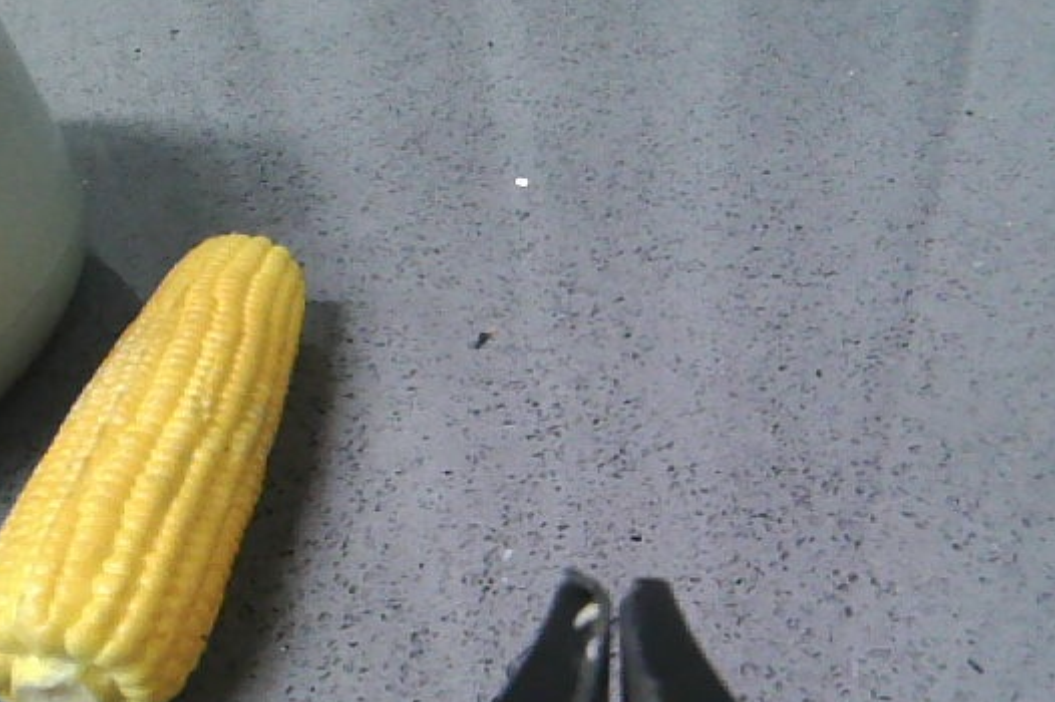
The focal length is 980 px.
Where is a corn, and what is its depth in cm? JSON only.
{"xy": [99, 586], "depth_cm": 21.3}
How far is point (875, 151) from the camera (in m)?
0.412
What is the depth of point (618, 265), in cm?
36.0
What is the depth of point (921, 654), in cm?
24.2
